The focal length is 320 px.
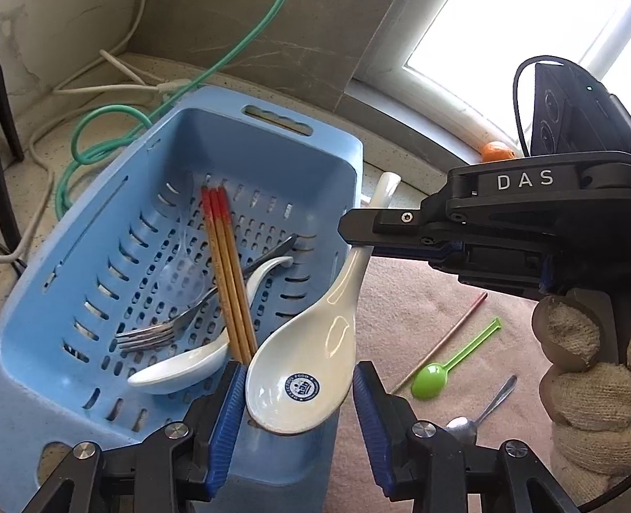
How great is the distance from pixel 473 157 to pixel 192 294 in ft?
1.702

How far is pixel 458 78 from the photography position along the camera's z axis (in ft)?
1.633

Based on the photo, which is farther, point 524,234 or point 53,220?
point 53,220

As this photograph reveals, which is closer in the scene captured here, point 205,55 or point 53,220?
point 53,220

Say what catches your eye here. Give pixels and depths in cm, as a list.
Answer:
- metal spoon [488,407]: 24.3 cm
- white ceramic spoon [306,363]: 12.5 cm
- pink cloth [516,350]: 30.9 cm
- green plastic spoon [441,370]: 23.7 cm
- blue slotted basket [47,358]: 13.3 cm
- metal fork [161,334]: 19.5 cm

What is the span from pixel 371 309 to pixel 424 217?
135 millimetres

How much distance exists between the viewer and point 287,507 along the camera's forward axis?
0.104 meters

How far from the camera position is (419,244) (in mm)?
145

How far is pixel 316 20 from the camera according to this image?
34.6 cm

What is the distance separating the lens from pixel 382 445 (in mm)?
74

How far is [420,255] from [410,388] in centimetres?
12.3

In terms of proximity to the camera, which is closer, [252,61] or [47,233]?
[47,233]

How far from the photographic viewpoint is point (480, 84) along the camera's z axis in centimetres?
49.6

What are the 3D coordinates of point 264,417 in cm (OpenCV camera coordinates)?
(-1.8, 5.7, 10.2)

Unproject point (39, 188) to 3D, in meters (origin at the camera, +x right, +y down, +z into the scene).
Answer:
(-0.276, -0.079, 0.228)

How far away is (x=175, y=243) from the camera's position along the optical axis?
0.248m

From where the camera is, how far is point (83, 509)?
3.7cm

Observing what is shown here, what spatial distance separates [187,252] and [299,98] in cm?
31.0
